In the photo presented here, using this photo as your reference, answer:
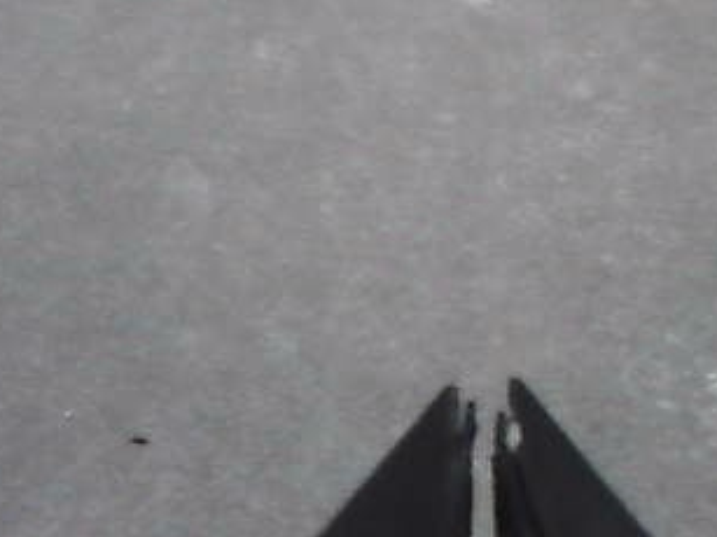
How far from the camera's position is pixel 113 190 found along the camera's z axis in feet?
1.102

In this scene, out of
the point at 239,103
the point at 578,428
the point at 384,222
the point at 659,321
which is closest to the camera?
the point at 578,428

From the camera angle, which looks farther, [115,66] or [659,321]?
[115,66]

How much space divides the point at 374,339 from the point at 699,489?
3.65 inches

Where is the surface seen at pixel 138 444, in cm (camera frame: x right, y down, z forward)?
(-5.1, 4.1, 26.2)

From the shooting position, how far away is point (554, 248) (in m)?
0.330

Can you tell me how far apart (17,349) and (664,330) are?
17.5 centimetres

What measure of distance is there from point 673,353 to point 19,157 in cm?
20.9

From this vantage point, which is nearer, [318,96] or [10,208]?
[10,208]

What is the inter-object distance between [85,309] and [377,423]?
86mm

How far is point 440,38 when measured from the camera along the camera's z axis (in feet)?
1.408

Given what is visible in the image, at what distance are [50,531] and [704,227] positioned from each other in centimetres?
21.6

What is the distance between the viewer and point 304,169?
0.352m

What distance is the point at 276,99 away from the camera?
0.383m

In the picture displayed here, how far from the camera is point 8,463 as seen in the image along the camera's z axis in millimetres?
257

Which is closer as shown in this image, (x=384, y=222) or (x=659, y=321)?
(x=659, y=321)

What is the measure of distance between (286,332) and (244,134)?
97mm

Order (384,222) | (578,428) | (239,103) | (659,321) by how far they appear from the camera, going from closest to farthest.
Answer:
1. (578,428)
2. (659,321)
3. (384,222)
4. (239,103)

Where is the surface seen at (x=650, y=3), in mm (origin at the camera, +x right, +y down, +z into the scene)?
(135, -123, 473)

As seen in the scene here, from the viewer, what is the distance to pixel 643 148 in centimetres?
37.7

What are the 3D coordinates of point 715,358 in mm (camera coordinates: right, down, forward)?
(101, 26, 296)

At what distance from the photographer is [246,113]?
37.5 centimetres

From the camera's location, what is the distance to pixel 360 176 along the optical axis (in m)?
0.351
